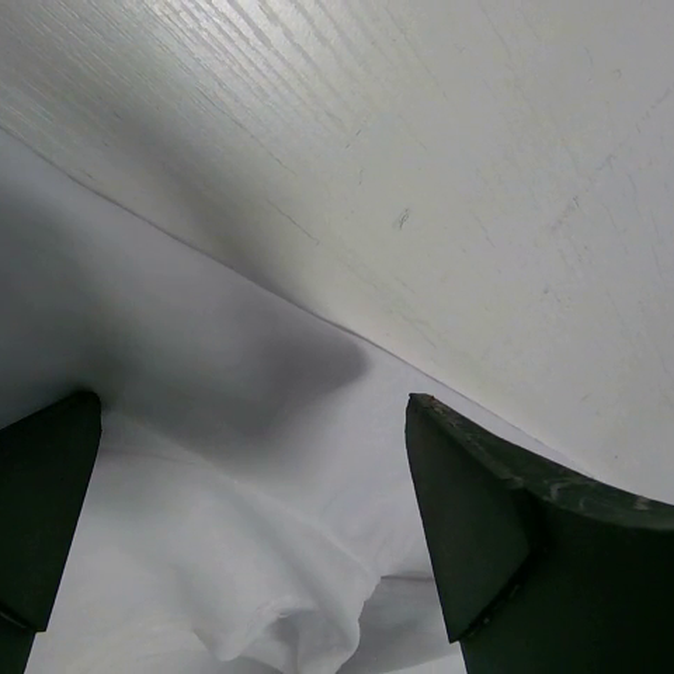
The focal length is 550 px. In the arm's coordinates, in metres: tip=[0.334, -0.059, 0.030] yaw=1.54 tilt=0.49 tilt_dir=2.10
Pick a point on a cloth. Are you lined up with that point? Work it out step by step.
Cloth: pixel (181, 464)
Spot straight below the gripper: (227, 368)
Error right in the image ≈ -0.017 m
Error up in the image ≈ -0.034 m
Image right, in the arm's axes = (cos(yaw), sin(yaw)) = (cos(1.54), sin(1.54)) = (0.031, 1.000)
Image up, in the arm's axes = (-sin(yaw), cos(yaw)) = (-1.000, 0.031)
Move = error right × image right + error up × image up = -0.017 × (0.031, 1.000) + (-0.034) × (-1.000, 0.031) = (0.033, -0.018) m
Target = tip + move = (0.334, -0.059) + (0.033, -0.018) = (0.367, -0.077) m
Length of the move = √(0.033² + (-0.018)²) = 0.038 m
Lined up (within 0.02 m)? 0.038 ≥ 0.02, so no
